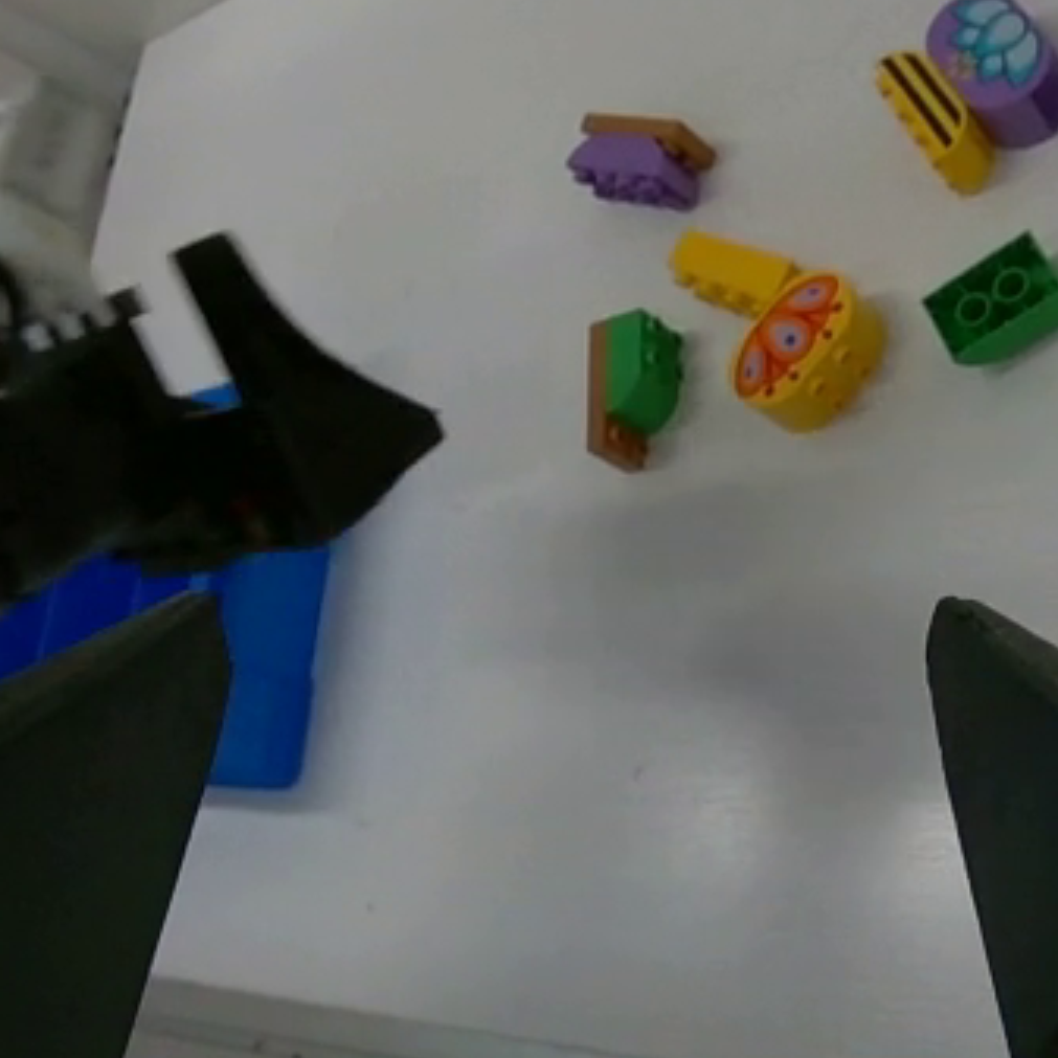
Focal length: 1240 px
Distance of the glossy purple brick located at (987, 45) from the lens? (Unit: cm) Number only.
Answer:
48.1
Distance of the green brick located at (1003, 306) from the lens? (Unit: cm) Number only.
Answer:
46.1
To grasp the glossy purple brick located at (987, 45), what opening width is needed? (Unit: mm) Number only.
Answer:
36
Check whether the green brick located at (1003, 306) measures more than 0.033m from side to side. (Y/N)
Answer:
Y
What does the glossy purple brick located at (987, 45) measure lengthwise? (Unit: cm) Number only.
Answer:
7.0
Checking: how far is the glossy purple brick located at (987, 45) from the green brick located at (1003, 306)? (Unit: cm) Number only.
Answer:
10.7
